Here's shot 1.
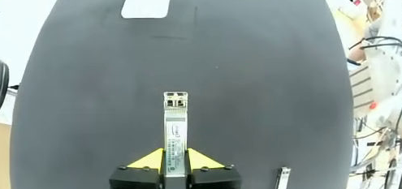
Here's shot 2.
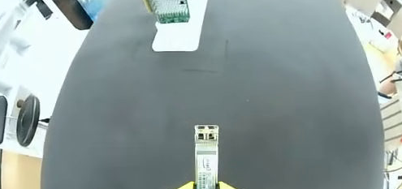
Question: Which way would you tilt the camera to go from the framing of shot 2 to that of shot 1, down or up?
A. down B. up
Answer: A

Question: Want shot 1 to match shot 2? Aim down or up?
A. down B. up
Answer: B

